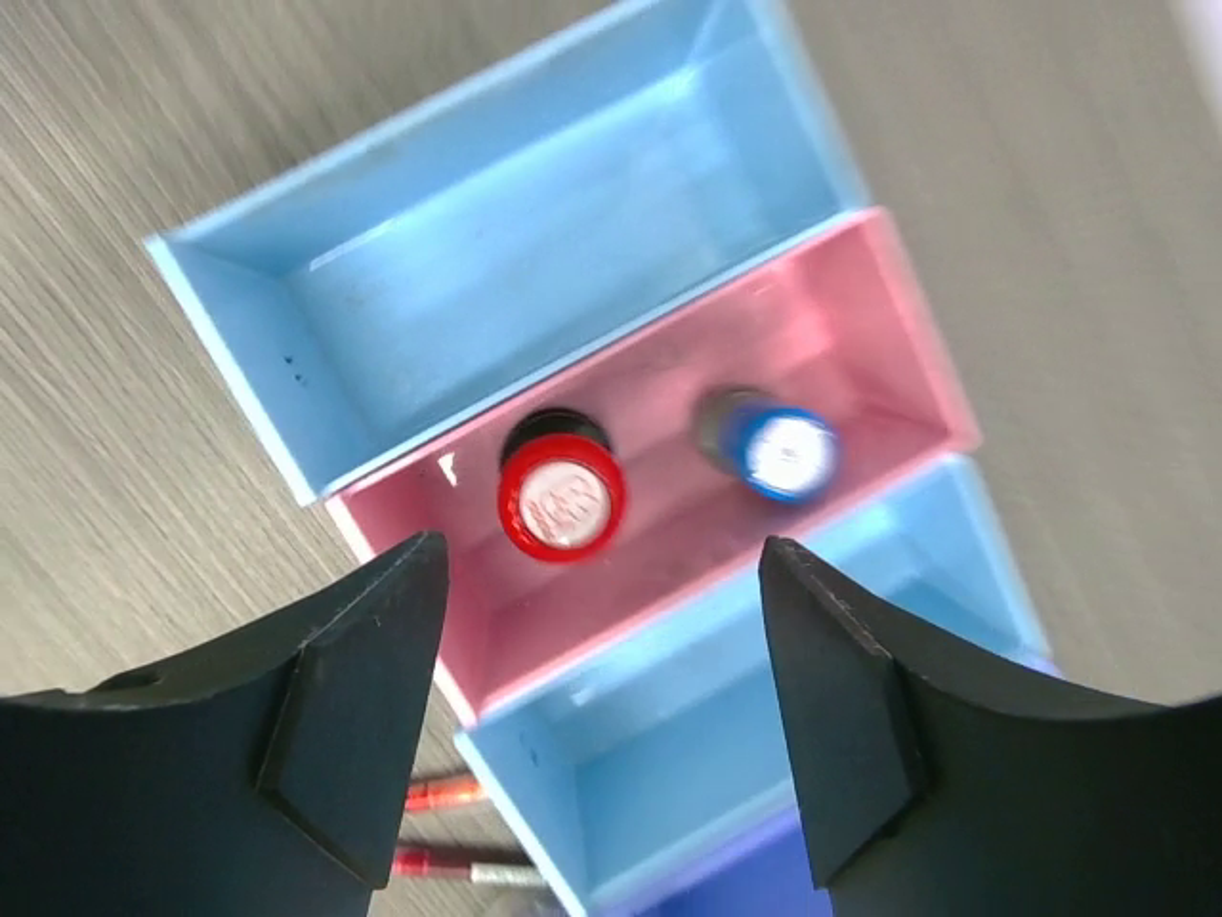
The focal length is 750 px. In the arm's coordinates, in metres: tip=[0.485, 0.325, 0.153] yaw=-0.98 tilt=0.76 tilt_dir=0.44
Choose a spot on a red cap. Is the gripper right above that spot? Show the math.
Red cap: pixel (562, 495)
Spot straight below the gripper: (576, 503)
Offset right in the image ≈ -0.003 m
Offset up in the image ≈ 0.002 m
Image right, in the arm's axes = (cos(yaw), sin(yaw)) = (cos(-0.98), sin(-0.98)) = (0.557, -0.830)
Image up, in the arm's axes = (-sin(yaw), cos(yaw)) = (0.830, 0.557)
Move = offset right × image right + offset up × image up = -0.003 × (0.557, -0.830) + 0.002 × (0.830, 0.557) = (0.000, 0.004) m
Goal = tip + move = (0.485, 0.325) + (0.000, 0.004) = (0.485, 0.329) m
Distance to move = √(0.000² + 0.004²) = 0.004 m
Lined up (within 0.02 m)? 0.004 < 0.02, so yes
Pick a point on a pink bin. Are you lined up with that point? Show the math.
Pink bin: pixel (825, 329)
Spot straight below the gripper: (576, 503)
Offset right in the image ≈ 0.098 m
Offset up in the image ≈ 0.050 m
Image right, in the arm's axes = (cos(yaw), sin(yaw)) = (cos(-0.98), sin(-0.98)) = (0.557, -0.830)
Image up, in the arm's axes = (-sin(yaw), cos(yaw)) = (0.830, 0.557)
Move = offset right × image right + offset up × image up = 0.098 × (0.557, -0.830) + 0.050 × (0.830, 0.557) = (0.096, -0.053) m
Goal = tip + move = (0.485, 0.325) + (0.096, -0.053) = (0.581, 0.272) m
Distance to move = √(0.096² + (-0.053)²) = 0.110 m
Lined up (within 0.02 m)? 0.110 ≥ 0.02, so no
